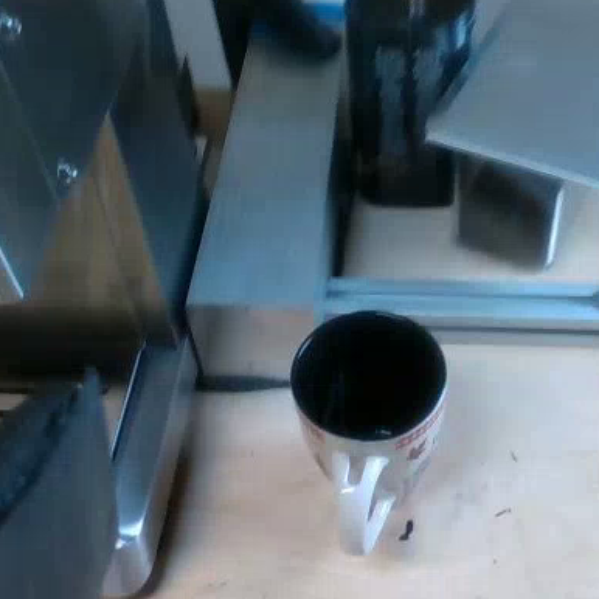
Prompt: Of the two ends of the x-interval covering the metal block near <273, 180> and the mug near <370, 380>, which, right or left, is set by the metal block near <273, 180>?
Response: left

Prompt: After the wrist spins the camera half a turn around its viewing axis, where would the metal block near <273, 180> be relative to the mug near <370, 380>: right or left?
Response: right

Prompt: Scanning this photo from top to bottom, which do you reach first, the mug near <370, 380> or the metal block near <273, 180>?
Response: the metal block

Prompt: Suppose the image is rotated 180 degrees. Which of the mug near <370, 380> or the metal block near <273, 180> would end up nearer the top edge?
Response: the mug

